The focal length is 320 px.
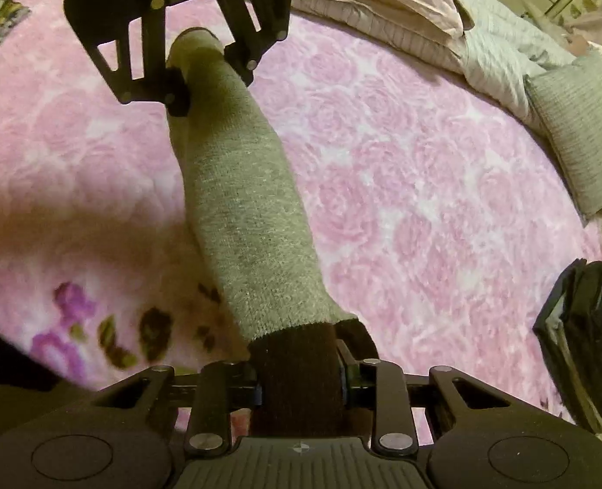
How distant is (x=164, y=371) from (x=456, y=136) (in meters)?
0.671

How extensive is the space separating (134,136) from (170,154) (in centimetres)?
6.9

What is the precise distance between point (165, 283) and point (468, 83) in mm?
803

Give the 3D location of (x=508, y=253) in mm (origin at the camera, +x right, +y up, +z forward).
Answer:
(390, -10, 521)

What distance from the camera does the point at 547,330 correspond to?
46.6cm

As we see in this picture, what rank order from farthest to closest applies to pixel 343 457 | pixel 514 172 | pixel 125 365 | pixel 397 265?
1. pixel 514 172
2. pixel 397 265
3. pixel 125 365
4. pixel 343 457

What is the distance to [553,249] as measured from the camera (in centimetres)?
56.8

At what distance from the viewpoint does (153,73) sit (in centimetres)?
15.0

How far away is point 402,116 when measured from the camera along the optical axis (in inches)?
22.07

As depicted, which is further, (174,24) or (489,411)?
(174,24)

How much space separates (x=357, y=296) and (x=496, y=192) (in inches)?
15.48

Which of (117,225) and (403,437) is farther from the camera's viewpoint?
(117,225)

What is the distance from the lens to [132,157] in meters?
0.403

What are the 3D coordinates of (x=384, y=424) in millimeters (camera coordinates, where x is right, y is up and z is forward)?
(18, -38, 60)

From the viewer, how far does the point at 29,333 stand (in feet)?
0.977

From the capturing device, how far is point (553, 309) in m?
0.486

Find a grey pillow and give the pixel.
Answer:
[583,130]

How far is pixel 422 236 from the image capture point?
0.480 meters
